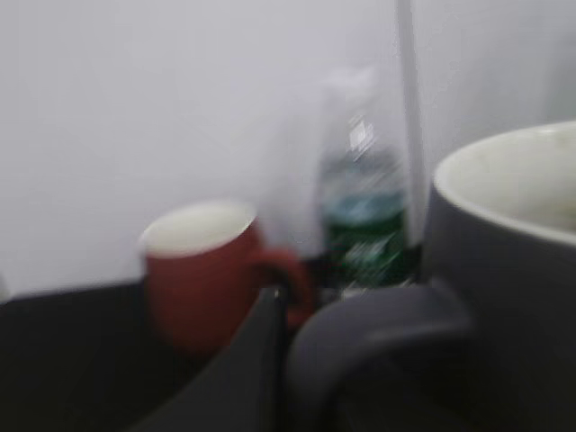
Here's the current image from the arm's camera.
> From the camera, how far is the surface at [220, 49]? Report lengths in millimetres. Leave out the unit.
334
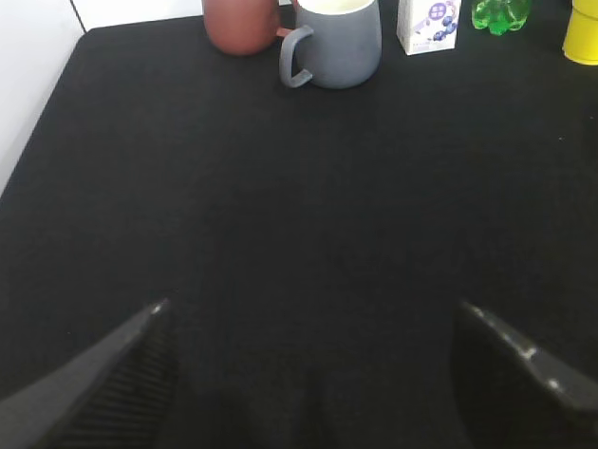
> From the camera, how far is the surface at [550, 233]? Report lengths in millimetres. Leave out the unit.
333
